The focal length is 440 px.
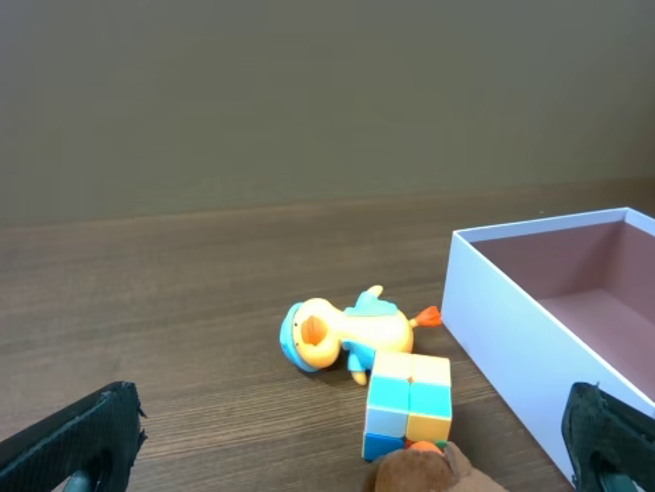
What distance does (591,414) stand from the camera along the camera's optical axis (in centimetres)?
8.1

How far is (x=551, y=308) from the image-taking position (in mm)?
412

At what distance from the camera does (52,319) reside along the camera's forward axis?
0.41 m

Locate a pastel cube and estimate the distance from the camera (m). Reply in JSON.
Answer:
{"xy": [404, 402], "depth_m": 0.255}

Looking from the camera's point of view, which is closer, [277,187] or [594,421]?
[594,421]

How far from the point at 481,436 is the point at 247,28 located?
1.597ft

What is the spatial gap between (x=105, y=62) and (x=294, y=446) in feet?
1.52

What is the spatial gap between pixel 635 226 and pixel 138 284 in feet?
1.58

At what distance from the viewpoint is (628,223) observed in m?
0.40

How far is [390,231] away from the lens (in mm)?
557

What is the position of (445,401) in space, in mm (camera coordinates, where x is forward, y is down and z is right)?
(257, 91, 70)

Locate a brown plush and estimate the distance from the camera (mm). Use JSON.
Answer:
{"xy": [433, 470], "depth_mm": 202}

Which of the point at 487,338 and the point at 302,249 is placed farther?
the point at 302,249

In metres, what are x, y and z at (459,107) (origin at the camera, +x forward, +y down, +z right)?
(0.617, -0.197, 0.187)

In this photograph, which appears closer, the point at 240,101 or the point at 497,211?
the point at 240,101

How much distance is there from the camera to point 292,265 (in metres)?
0.49

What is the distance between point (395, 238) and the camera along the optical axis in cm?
54.2

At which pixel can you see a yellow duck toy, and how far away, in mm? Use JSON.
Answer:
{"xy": [332, 332], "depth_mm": 324}

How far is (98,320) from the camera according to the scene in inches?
16.05

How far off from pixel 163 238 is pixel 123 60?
0.21 m
